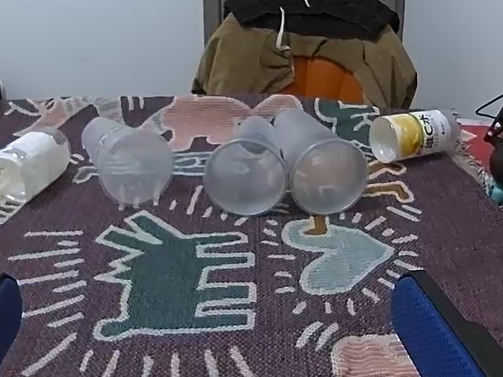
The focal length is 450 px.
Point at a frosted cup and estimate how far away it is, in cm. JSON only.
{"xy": [328, 167], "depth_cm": 44.4}
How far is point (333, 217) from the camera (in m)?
0.458
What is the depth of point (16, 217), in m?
0.472
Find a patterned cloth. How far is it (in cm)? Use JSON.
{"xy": [204, 365], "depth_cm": 29.6}
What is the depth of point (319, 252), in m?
0.408
